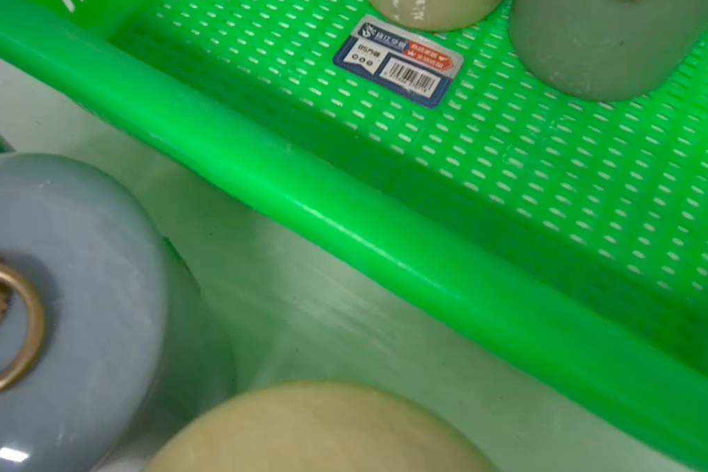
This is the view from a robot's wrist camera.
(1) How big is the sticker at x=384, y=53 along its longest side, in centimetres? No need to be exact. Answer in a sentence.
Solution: The object referred to as the sticker at x=384, y=53 is roughly 5 cm long.
